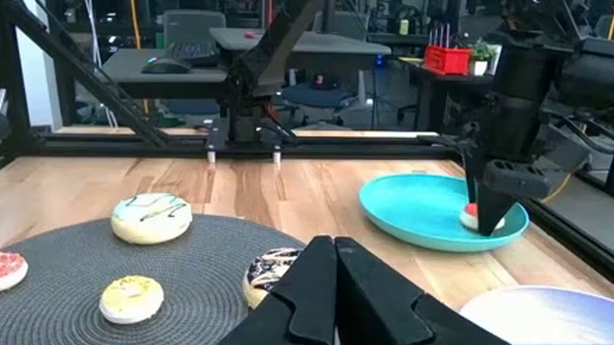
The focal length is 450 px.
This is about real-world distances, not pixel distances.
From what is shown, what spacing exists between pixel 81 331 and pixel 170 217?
16.6 centimetres

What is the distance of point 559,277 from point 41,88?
296.7 cm

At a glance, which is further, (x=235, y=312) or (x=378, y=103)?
(x=378, y=103)

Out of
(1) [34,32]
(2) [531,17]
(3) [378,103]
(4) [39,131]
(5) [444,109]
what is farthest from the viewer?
(3) [378,103]

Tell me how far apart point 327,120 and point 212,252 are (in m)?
2.834

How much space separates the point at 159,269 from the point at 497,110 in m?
0.379

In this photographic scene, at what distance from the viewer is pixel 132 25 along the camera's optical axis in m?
3.490

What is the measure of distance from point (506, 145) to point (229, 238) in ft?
1.028

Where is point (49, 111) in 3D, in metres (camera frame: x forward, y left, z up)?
(2.740, 1.598, 0.375)

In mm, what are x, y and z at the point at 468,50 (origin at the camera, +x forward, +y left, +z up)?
(2544, -902, 680)

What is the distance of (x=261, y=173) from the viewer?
0.716 meters

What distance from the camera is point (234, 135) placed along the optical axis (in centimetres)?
77.2

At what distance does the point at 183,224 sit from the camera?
0.494 meters

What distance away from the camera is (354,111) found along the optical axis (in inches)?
136.23

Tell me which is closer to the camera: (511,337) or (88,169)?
(511,337)

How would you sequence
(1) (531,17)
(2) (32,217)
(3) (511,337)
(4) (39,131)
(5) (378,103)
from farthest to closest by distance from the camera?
(5) (378,103) > (4) (39,131) > (2) (32,217) > (1) (531,17) > (3) (511,337)

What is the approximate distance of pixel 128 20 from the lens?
346.7 cm

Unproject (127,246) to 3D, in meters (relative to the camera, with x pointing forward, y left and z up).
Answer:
(0.477, 0.193, -0.080)

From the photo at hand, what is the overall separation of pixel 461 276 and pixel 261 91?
1.367 feet

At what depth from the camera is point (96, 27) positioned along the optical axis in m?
3.441

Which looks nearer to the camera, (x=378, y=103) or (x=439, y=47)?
(x=439, y=47)

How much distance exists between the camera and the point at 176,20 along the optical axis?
2644 millimetres

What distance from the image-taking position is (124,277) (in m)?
0.383
